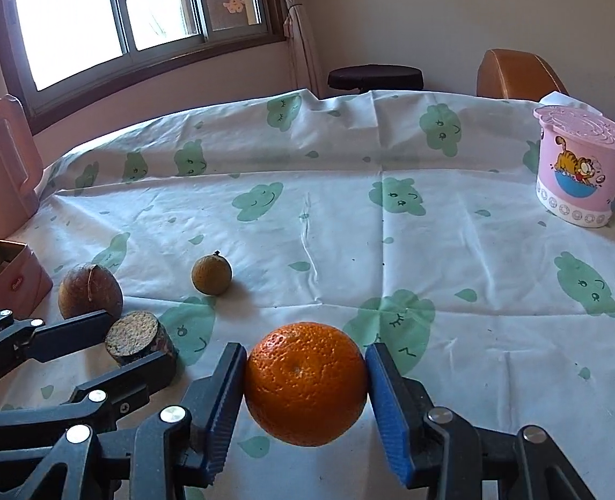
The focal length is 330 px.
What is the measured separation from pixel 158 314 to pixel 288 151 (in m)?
0.218

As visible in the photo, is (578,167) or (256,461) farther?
(578,167)

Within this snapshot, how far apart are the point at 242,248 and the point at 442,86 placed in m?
2.341

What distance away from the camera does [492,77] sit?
42.18 inches

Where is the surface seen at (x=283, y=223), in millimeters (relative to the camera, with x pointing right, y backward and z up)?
(-19, -262, 21)

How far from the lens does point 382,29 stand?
6.322 ft

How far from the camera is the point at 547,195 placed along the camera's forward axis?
236mm

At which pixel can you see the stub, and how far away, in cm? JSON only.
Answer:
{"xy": [139, 334], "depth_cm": 15.1}

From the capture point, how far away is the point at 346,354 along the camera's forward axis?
0.108 meters

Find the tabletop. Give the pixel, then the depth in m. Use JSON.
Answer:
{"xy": [461, 272], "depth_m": 0.193}

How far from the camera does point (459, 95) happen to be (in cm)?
32.4

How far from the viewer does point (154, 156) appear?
0.380 meters

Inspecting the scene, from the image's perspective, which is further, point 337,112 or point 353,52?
point 353,52

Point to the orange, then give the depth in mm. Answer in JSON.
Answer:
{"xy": [306, 383], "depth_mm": 99}

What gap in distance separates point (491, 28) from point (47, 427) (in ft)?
8.268

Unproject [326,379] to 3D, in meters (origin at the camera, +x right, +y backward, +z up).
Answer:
(0.006, -0.100, -0.042)

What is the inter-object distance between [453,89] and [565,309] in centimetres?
234.0

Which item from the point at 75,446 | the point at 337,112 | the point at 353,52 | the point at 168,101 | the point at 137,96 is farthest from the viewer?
the point at 353,52

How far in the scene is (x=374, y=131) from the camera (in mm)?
320

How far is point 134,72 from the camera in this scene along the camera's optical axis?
116.8cm
